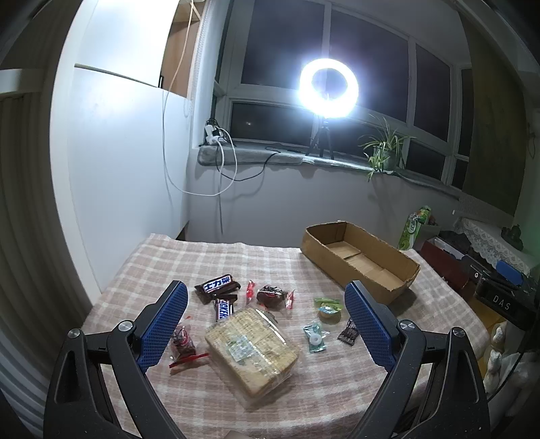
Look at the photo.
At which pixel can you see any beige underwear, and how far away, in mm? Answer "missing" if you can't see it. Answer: missing
Point to a red-ended wrapper, then give the depth in mm. Answer "missing" if you can't see it. Answer: (x=270, y=295), 323 millimetres
i need the depth for the dark patterned packet at (x=349, y=332)
Give it in mm. Answer "missing" if you can't see it. Answer: 275 millimetres, roughly.
